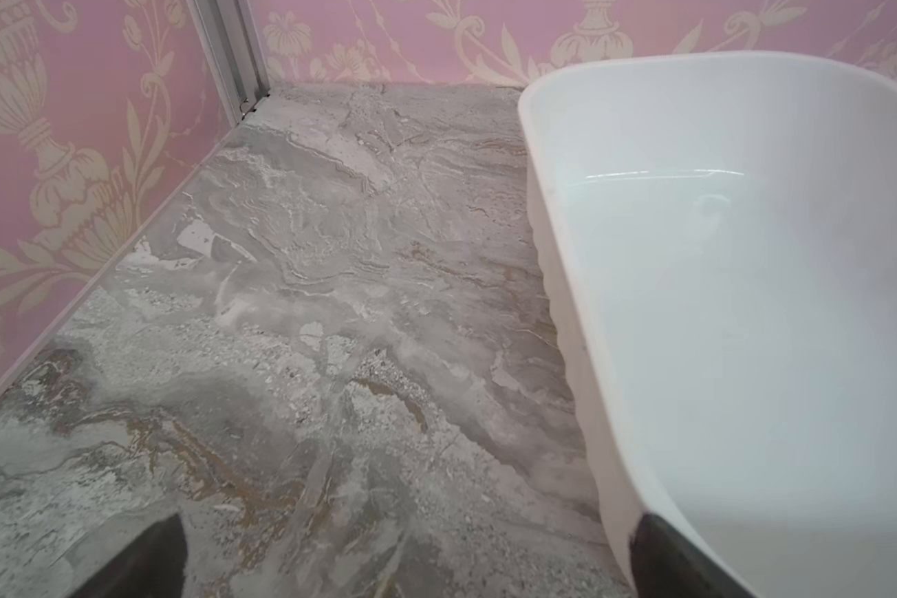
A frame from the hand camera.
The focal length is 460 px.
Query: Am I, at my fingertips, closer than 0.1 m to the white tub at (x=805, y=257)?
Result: nope
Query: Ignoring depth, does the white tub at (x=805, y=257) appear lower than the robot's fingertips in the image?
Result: nope
